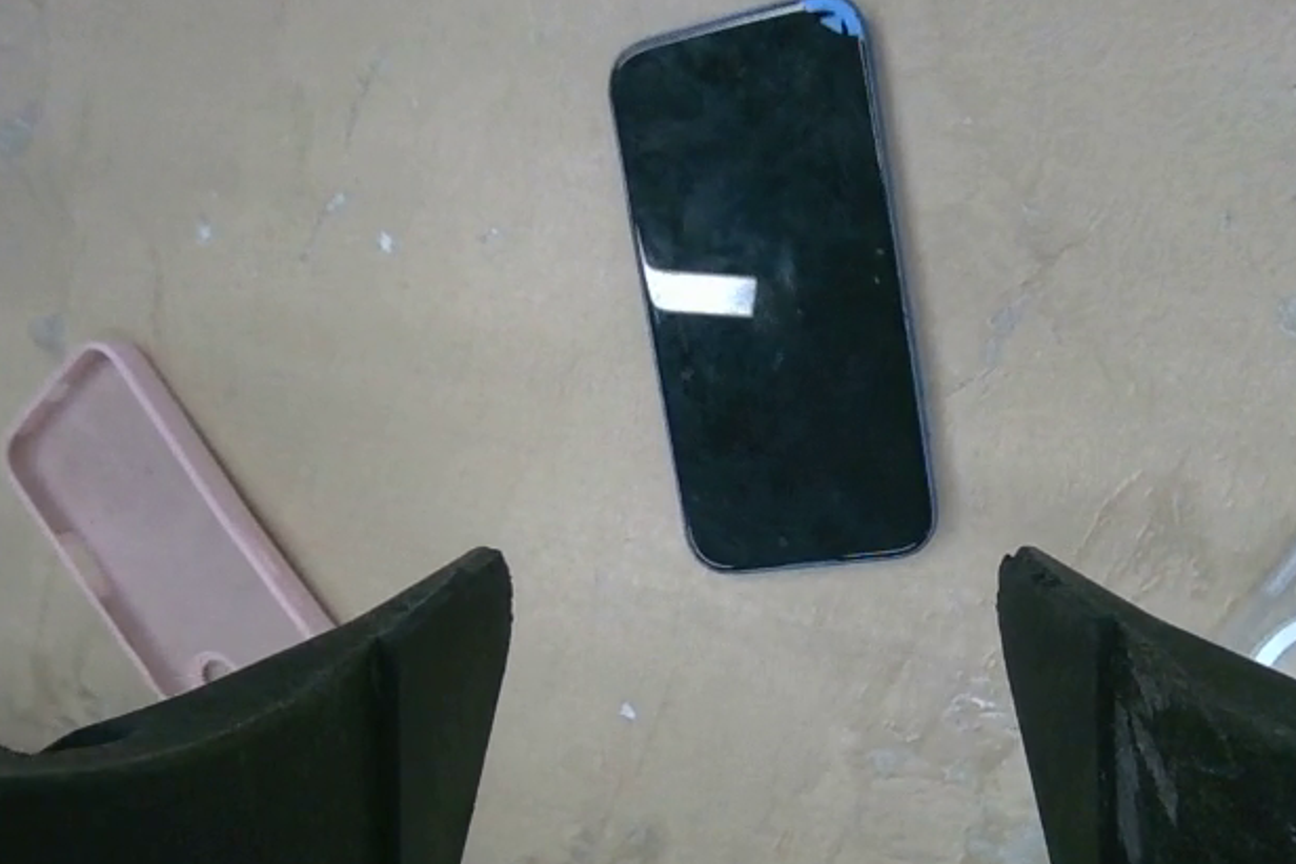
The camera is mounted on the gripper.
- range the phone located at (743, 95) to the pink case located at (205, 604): 264 mm.
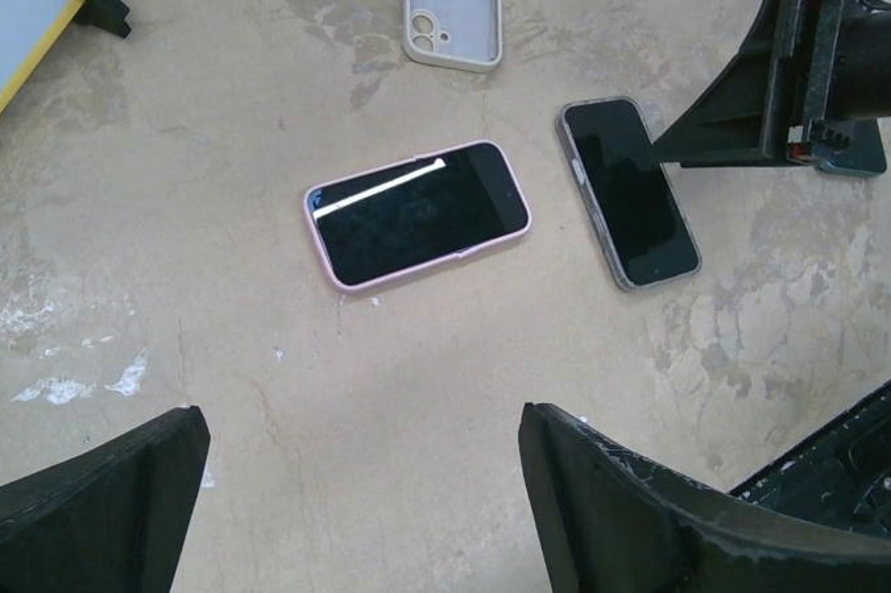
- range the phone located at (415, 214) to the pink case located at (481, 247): 50 mm.
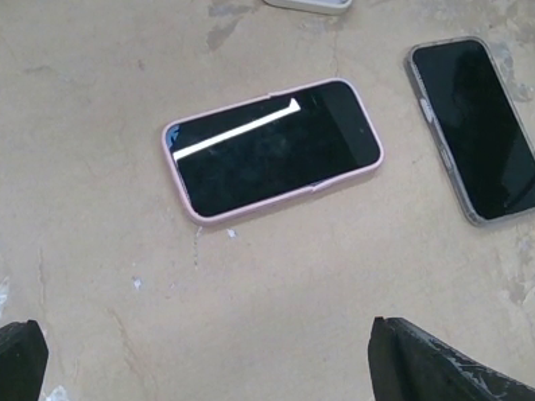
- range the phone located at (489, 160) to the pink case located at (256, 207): 189 mm.
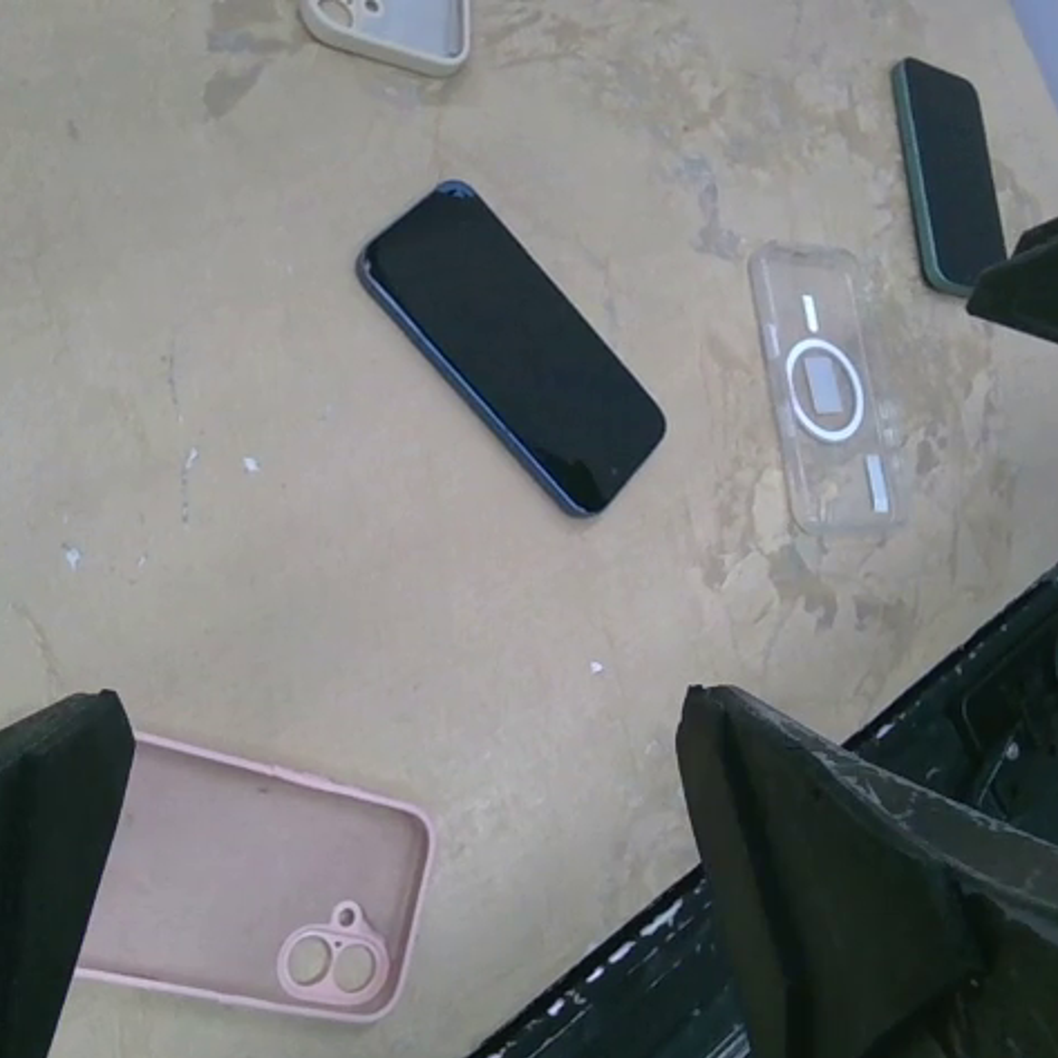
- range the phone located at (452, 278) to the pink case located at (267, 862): 239 mm.
